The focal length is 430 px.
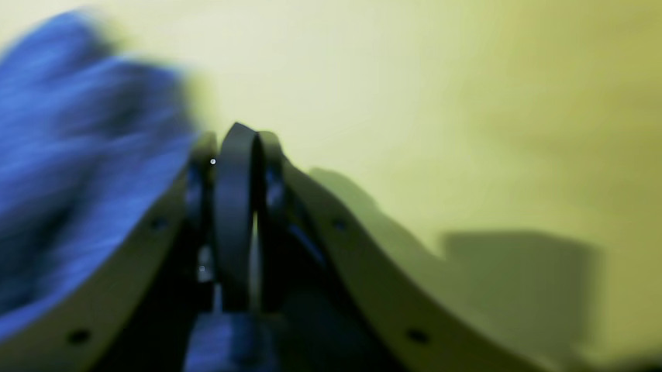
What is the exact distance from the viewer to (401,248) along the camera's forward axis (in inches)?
6.07

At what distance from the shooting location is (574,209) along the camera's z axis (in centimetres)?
14.6

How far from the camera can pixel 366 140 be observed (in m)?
0.155

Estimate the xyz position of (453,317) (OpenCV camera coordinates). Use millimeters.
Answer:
(18, 20, 67)

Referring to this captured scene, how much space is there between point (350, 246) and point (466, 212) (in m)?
0.082

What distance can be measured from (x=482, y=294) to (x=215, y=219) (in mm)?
101

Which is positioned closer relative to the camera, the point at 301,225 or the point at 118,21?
the point at 301,225

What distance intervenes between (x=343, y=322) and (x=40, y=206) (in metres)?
0.154

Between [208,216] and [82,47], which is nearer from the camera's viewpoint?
[208,216]

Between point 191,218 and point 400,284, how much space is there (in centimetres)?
4.3

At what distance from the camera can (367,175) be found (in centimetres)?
15.5

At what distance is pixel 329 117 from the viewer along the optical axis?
6.15 inches

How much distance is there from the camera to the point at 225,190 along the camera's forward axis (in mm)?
89

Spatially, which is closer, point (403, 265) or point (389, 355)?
point (389, 355)

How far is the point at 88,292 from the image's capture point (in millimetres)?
62

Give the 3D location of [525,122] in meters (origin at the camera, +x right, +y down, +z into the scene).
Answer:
(0.061, -0.020, 0.147)

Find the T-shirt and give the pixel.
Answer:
(0, 178)

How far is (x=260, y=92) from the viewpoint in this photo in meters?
0.160
